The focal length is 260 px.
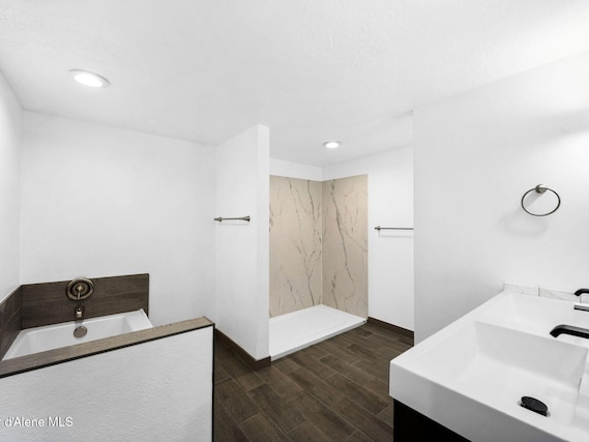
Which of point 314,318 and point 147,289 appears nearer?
point 147,289

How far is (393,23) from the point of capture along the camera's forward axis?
1159 millimetres

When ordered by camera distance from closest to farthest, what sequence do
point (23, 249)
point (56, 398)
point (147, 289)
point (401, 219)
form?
point (56, 398) < point (23, 249) < point (147, 289) < point (401, 219)

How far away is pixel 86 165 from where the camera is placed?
235 centimetres

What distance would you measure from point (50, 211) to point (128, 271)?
80 cm

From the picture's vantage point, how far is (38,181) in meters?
2.14

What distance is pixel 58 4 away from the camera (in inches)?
42.8

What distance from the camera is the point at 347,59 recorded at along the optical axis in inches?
56.1

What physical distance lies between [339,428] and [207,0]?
240cm

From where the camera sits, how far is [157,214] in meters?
2.71

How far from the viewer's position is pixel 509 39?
125 cm

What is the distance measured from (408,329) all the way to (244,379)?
6.44ft

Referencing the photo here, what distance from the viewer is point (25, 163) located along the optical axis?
6.87 ft

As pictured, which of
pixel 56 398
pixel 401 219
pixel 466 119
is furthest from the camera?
pixel 401 219

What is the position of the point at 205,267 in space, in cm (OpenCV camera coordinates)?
(-103, 54, 301)

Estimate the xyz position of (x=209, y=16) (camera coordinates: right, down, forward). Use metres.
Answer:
(-0.37, -0.90, 1.14)

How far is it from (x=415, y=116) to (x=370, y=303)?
2.43m

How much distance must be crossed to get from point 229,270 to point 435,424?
2.35 m

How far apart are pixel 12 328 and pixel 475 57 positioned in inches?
136

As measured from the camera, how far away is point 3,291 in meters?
1.72

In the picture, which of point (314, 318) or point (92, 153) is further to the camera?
point (314, 318)

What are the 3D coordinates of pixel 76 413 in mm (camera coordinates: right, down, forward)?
(-757, 668, 902)

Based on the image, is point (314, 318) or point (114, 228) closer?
point (114, 228)
